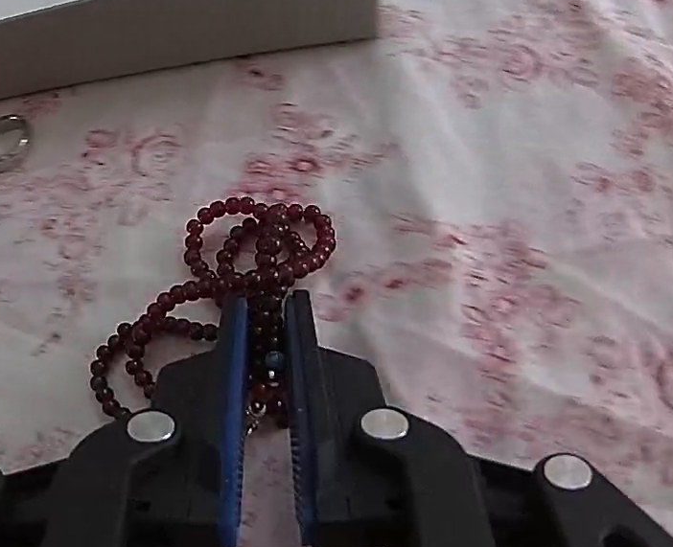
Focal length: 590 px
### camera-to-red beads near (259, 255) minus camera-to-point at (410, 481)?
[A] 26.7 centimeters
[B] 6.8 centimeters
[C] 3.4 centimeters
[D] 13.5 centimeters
B

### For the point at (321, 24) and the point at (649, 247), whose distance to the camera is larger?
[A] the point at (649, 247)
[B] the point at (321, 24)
B

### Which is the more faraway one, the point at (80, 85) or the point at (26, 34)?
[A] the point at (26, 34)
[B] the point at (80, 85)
B

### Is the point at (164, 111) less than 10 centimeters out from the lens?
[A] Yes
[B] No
B

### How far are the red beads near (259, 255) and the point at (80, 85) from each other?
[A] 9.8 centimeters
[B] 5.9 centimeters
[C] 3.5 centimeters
A

